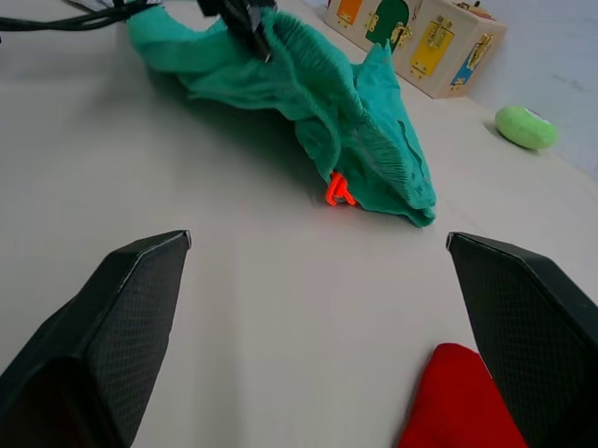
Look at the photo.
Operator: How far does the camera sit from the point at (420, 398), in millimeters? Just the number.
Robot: 193
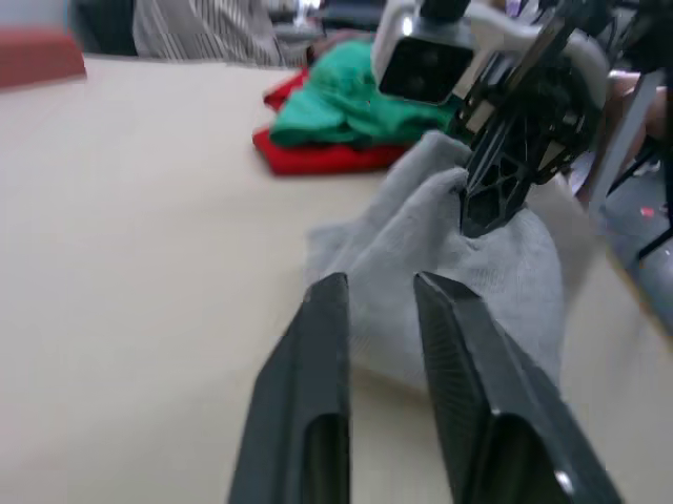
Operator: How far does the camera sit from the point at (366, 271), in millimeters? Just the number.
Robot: 129
